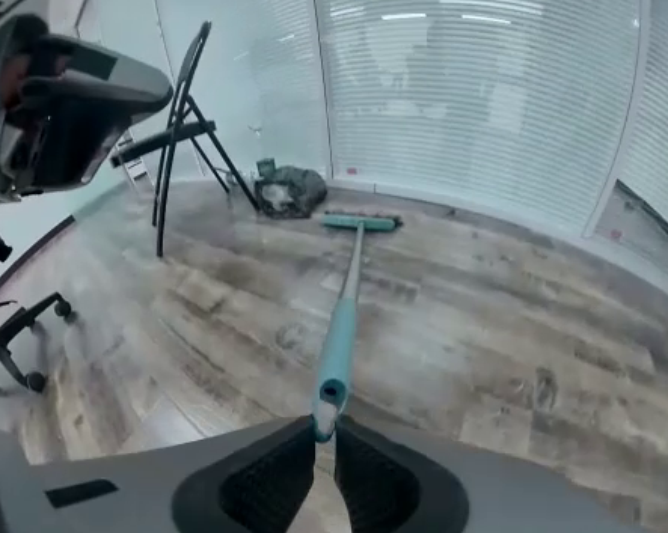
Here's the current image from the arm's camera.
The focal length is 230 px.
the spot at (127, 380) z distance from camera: 14 inches
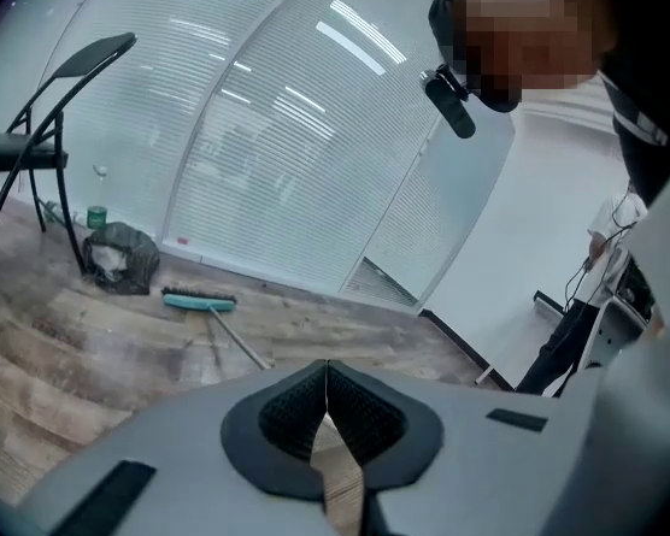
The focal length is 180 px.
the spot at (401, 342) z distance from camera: 43 inches
